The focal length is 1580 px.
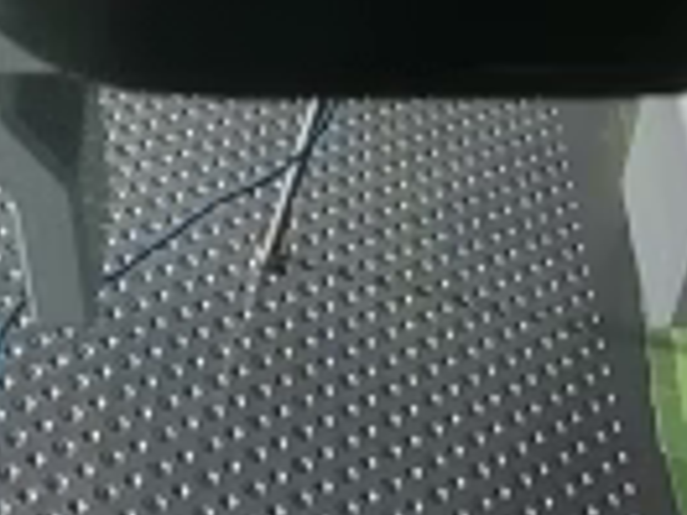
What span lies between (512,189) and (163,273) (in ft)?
0.773

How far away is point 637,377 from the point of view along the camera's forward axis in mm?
784

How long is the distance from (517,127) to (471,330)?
0.208 metres

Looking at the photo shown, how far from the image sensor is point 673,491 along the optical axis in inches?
28.58

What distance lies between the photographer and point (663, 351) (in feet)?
2.652

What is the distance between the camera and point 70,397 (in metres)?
0.660

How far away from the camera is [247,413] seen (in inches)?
26.91

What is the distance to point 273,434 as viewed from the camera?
0.679 meters

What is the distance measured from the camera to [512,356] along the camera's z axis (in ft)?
2.521

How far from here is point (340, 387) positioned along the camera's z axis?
71.6 cm

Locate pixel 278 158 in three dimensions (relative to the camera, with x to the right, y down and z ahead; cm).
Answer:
(-3.5, -5.3, 84.7)

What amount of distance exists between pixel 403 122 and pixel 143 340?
269 mm

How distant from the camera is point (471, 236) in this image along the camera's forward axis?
838 millimetres

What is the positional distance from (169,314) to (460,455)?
146mm

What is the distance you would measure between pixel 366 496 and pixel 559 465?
101 millimetres

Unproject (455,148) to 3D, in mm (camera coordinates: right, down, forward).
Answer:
(64, -63, 907)

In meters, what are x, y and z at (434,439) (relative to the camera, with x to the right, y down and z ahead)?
(0.040, 0.081, 0.704)
